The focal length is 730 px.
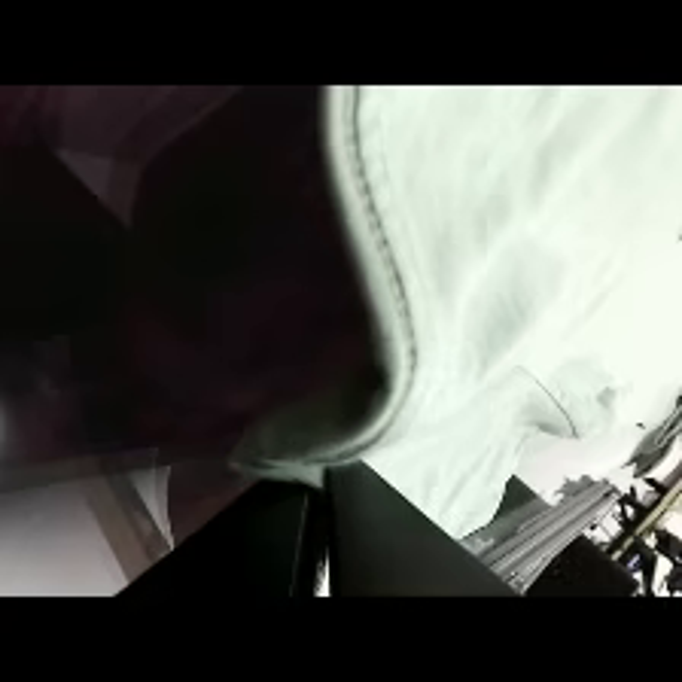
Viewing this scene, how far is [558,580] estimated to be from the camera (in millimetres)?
686
